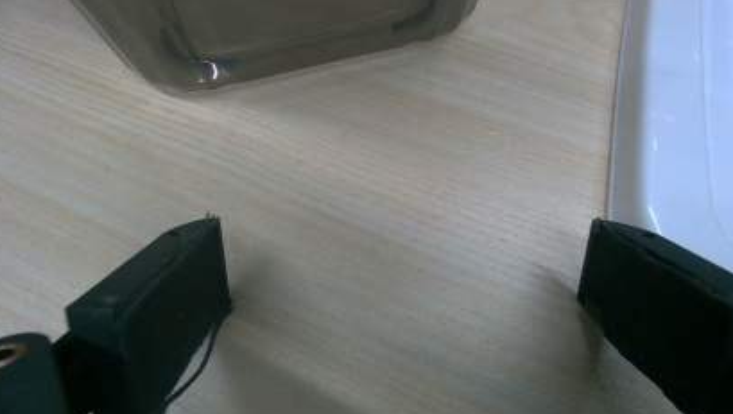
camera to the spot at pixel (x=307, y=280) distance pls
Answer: 0.103 m
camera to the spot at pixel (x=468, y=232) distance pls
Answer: 0.109 m
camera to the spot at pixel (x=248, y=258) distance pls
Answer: 0.106 m
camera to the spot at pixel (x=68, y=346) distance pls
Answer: 0.054 m
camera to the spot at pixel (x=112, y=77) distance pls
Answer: 0.136 m
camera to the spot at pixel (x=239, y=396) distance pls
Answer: 0.090 m
